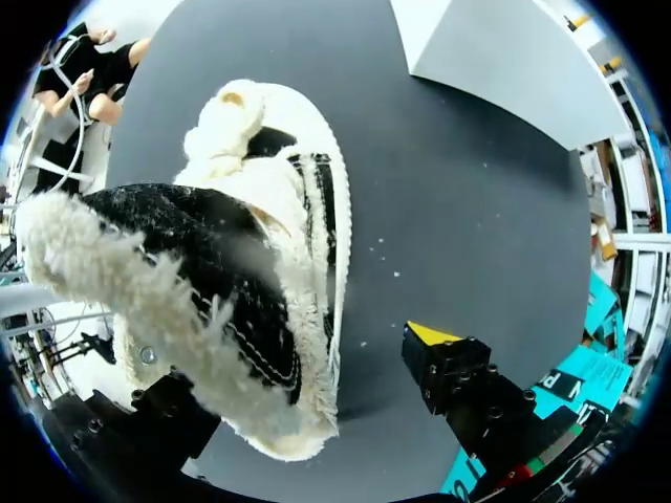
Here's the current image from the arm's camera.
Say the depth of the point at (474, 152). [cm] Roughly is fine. 16 cm
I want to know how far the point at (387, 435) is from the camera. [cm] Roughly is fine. 16 cm
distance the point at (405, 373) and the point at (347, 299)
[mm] 85 mm
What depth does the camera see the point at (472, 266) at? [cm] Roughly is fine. 16 cm
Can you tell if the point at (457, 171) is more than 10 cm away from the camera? yep
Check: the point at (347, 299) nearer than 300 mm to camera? yep
